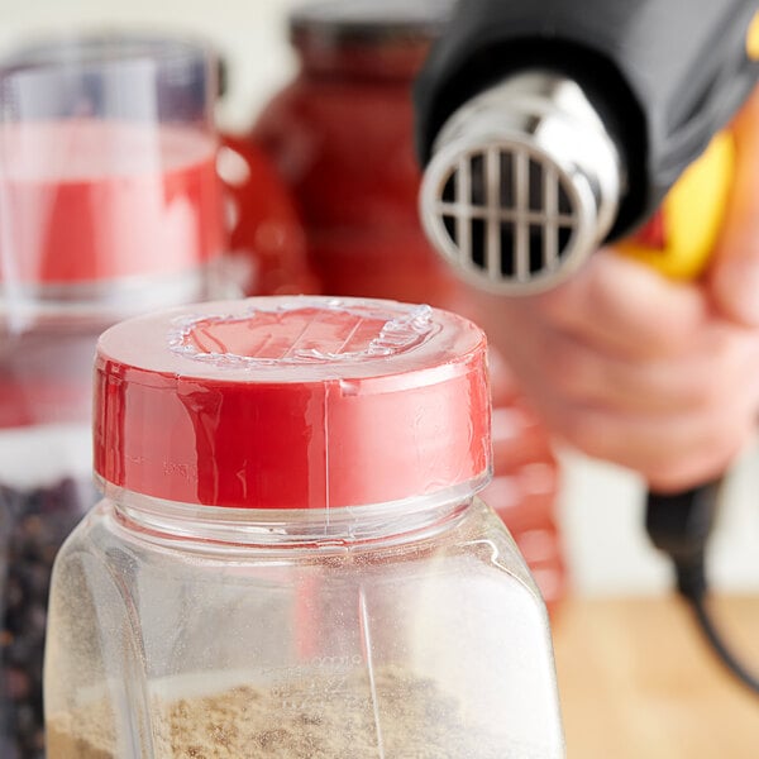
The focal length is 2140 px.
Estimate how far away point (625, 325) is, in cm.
53.1
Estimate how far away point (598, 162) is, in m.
0.41
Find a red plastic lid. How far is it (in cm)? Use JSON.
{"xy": [292, 402], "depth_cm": 35.0}
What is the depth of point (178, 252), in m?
0.48
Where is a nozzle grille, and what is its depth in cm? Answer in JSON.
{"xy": [502, 214], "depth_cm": 41.5}
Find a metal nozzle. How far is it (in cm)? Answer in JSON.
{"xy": [521, 185], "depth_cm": 41.4}
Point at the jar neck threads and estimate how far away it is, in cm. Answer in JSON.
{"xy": [286, 520], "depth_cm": 35.6}
